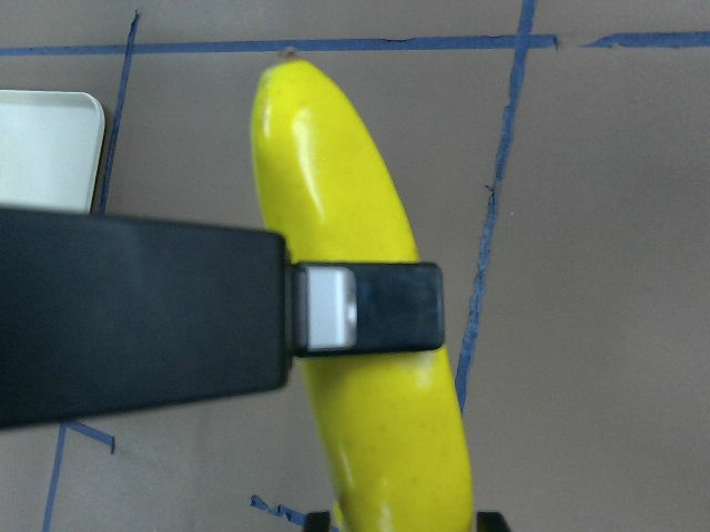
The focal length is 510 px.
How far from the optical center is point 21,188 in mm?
590

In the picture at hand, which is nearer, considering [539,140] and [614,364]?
[614,364]

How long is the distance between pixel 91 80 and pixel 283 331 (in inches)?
22.80

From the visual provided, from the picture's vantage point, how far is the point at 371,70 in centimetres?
42.4

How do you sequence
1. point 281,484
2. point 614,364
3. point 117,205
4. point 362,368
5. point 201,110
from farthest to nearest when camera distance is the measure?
point 117,205
point 201,110
point 281,484
point 614,364
point 362,368

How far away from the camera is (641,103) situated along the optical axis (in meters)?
0.342

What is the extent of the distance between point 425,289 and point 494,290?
0.886 feet

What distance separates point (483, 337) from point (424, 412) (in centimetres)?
26.5

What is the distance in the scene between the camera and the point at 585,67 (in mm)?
358

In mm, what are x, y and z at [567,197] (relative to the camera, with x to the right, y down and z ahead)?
(147, -46, 357)

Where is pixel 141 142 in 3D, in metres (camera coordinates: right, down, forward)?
(-0.219, -0.124, 0.522)

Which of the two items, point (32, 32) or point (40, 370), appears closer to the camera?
point (40, 370)

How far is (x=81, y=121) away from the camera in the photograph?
0.556 meters

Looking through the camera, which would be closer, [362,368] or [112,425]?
[362,368]

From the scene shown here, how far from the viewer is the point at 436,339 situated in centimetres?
11.7

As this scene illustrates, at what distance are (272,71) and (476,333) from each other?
281mm

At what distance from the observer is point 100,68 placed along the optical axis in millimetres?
554

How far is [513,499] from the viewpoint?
0.359 meters

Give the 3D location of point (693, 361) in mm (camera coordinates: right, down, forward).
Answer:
(212, 61, 322)

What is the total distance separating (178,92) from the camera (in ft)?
1.663

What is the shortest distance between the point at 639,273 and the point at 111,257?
13.49 inches

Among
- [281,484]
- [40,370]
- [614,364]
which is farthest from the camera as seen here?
[281,484]
